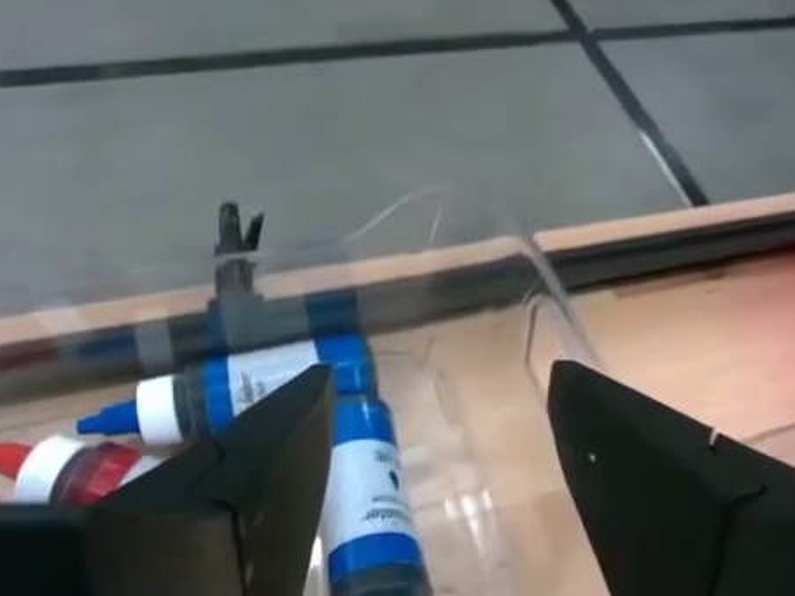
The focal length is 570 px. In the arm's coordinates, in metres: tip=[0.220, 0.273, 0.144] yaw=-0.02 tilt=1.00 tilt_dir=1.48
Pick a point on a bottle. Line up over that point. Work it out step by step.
Bottle: pixel (186, 404)
Going straight down, the gripper lands at: (381, 556)
Offset right in the picture ≈ -0.081 m
Offset up in the picture ≈ 0.044 m
Picture right, in the arm's axes = (cos(yaw), sin(yaw)) = (cos(-0.02), sin(-0.02)) = (1.000, -0.020)
Picture up, in the arm's axes = (-sin(yaw), cos(yaw)) = (0.020, 1.000)
Move = offset right · picture right + offset up · picture up = -0.081 · (1.000, -0.020) + 0.044 · (0.020, 1.000) = (-0.080, 0.046) m
Goal = tip + move = (0.220, 0.273) + (-0.080, 0.046) = (0.140, 0.319) m
Length of the move = √((-0.080)² + 0.046²) = 0.092 m
Already lined up (within 0.02 m)? 0.092 ≥ 0.02, so no
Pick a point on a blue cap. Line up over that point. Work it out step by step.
Blue cap: pixel (116, 419)
Going straight down, the gripper lands at: (381, 556)
Offset right in the picture ≈ -0.108 m
Offset up in the picture ≈ 0.040 m
Picture right, in the arm's axes = (cos(yaw), sin(yaw)) = (cos(-0.02), sin(-0.02)) = (1.000, -0.020)
Picture up, in the arm's axes = (-sin(yaw), cos(yaw)) = (0.020, 1.000)
Move = offset right · picture right + offset up · picture up = -0.108 · (1.000, -0.020) + 0.040 · (0.020, 1.000) = (-0.107, 0.042) m
Goal = tip + move = (0.220, 0.273) + (-0.107, 0.042) = (0.113, 0.315) m
Length of the move = √((-0.107)² + 0.042²) = 0.115 m
Already lined up (within 0.02 m)? 0.115 ≥ 0.02, so no
